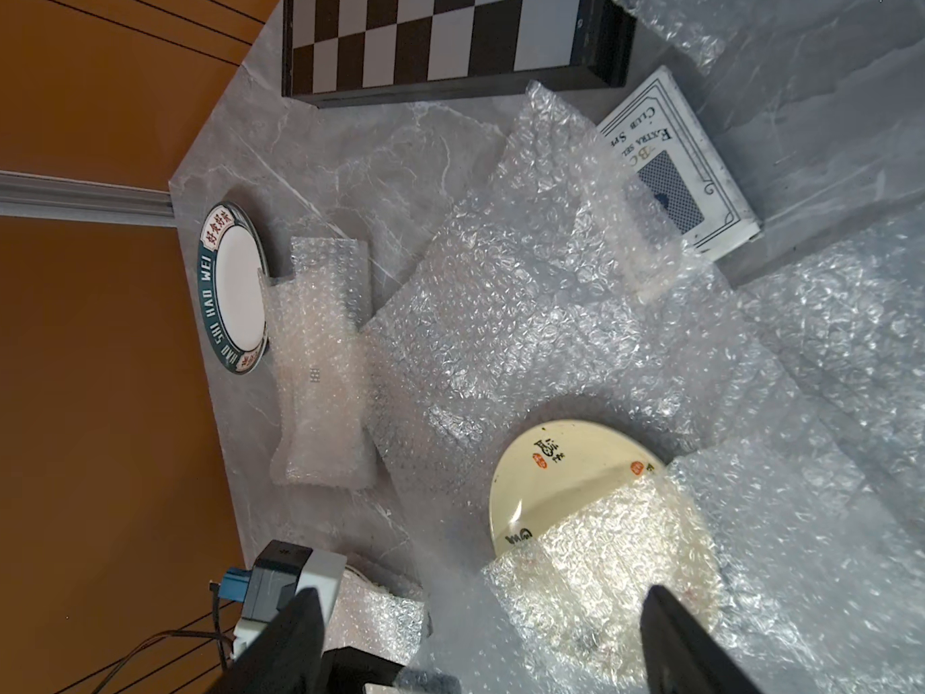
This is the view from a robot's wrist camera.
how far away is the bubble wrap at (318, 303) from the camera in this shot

Approximately 0.409 metres.

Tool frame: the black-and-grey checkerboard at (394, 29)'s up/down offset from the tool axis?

Up by 0.138 metres.

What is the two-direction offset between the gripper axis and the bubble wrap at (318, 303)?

Left by 0.152 metres; down by 0.055 metres.

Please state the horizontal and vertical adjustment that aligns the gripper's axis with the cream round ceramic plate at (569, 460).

Right by 0.056 metres; down by 0.105 metres.

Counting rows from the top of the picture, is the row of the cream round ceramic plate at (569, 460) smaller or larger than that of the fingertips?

Smaller.

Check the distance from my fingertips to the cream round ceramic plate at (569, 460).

Approximately 0.216 metres.

